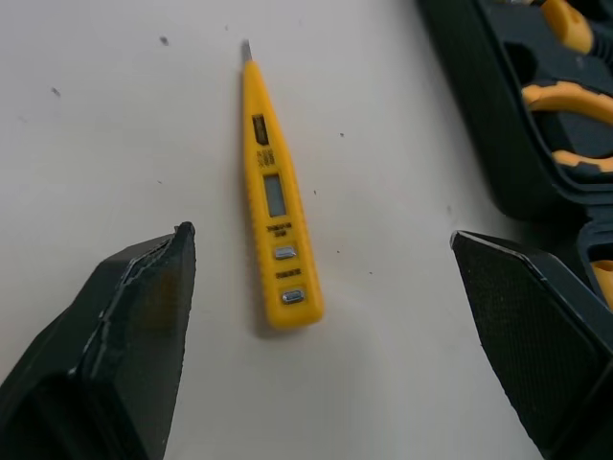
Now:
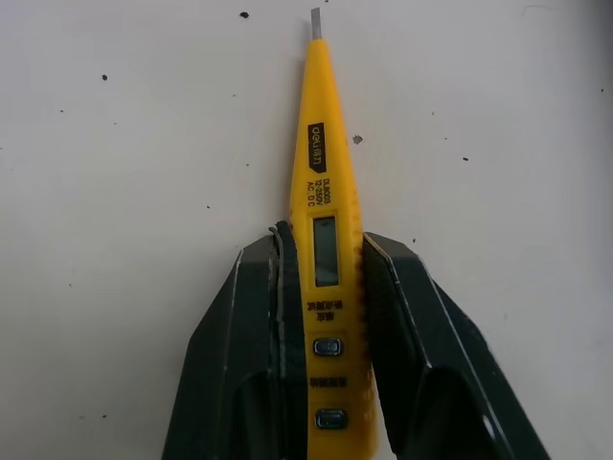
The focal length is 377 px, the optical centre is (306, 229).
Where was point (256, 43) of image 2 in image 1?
[196, 49]
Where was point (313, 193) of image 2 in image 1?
[261, 158]
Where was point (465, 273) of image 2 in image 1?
[378, 205]
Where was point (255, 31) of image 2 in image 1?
[194, 39]
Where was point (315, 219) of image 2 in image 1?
[264, 176]
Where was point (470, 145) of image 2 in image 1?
[369, 118]
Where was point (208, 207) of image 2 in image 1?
[178, 176]
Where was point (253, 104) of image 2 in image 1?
[202, 95]
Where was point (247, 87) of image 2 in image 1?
[195, 83]
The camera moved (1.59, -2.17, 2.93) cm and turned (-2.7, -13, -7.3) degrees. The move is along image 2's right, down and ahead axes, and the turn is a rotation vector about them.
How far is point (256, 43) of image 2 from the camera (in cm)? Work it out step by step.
Same point in image 1: (196, 49)
Lens distortion: small
Without the rotation = (196, 49) rotated by (2.7, 13, 7.3) degrees = (307, 26)
Disparity in x = 307 - 256 = 51 px
Pixels from centre = 307 - 306 = 1 px
Depth = (focal length * move right - pixels from centre * move ahead) / disparity = (377 * 1.59 - 1 * 2.93) / 51 = (599.43 - 2.93) / 51 = 596.5 / 51 = 11.7 cm
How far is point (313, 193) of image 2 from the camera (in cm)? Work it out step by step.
Same point in image 1: (261, 158)
Lens distortion: small
Without the rotation = (261, 158) rotated by (2.7, 13, 7.3) degrees = (357, 140)
Disparity in y = 140 - 193 = -53 px
Pixels from centre = 140 - 229 = -89 px
Depth = (focal length * move down - pixels from centre * move ahead) / disparity = (377 * (-2.17) - (-89) * 2.93) / (-53) = (-818.09 - (-260.77)) / (-53) = -557.32 / (-53) = 10.5 cm
